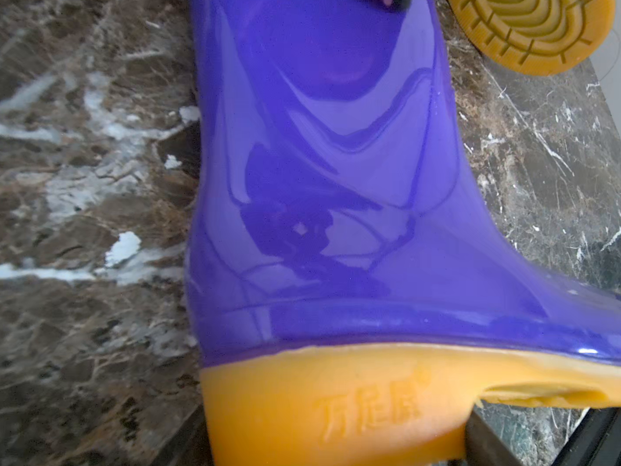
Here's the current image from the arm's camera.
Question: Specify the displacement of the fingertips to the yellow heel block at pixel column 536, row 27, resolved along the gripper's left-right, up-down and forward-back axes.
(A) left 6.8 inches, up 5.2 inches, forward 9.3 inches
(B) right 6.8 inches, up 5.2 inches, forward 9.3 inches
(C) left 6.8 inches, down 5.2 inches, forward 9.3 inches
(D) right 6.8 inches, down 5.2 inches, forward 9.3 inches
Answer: (B)

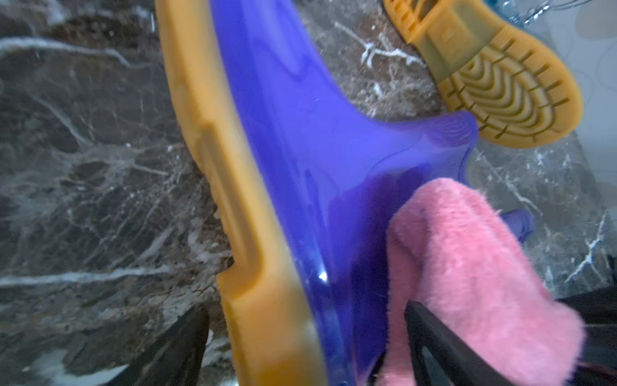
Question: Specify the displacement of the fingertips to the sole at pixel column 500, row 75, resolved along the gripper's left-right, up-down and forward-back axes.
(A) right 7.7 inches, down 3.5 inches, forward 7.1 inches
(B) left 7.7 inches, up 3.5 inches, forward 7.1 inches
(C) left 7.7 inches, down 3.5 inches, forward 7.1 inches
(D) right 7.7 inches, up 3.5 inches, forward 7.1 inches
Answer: (D)

